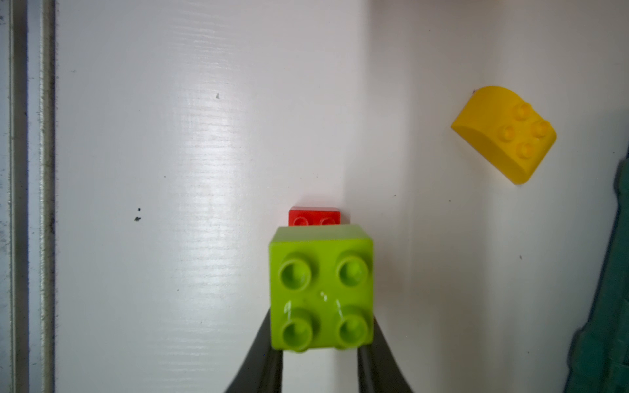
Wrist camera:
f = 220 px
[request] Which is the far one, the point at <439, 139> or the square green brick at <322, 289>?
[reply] That would be the point at <439, 139>.
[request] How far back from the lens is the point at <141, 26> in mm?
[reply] Around 138 millimetres.
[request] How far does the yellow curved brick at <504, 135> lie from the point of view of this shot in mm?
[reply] I'd estimate 135 millimetres.
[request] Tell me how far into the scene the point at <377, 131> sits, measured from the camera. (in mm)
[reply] About 151 millimetres.
